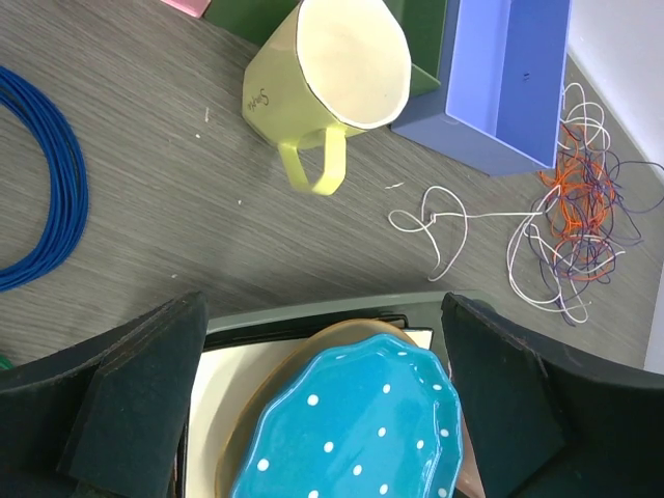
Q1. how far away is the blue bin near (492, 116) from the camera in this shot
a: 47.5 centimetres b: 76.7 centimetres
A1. a

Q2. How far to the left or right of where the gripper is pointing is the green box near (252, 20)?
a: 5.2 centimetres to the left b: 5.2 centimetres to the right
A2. a

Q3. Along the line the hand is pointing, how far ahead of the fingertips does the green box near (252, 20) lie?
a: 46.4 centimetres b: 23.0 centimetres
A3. b

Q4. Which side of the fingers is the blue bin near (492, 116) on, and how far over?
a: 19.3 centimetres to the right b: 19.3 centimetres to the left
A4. a

